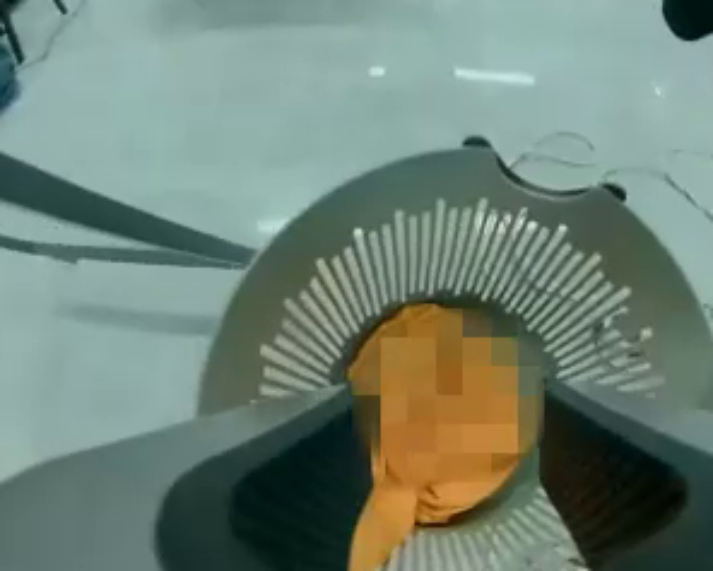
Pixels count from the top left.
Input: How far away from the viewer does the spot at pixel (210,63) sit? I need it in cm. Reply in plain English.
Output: From the lens, the spot at pixel (210,63) is about 82.5 centimeters away.
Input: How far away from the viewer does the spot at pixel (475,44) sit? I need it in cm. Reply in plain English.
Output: From the lens, the spot at pixel (475,44) is about 77.0 centimeters away.
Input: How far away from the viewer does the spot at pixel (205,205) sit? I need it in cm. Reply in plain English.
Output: From the lens, the spot at pixel (205,205) is about 64.7 centimeters away.
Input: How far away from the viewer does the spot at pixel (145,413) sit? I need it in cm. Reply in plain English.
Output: From the lens, the spot at pixel (145,413) is about 52.1 centimeters away.
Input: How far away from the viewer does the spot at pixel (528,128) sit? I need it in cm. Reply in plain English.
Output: From the lens, the spot at pixel (528,128) is about 63.7 centimeters away.
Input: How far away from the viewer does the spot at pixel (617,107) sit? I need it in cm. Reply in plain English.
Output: From the lens, the spot at pixel (617,107) is about 64.1 centimeters away.
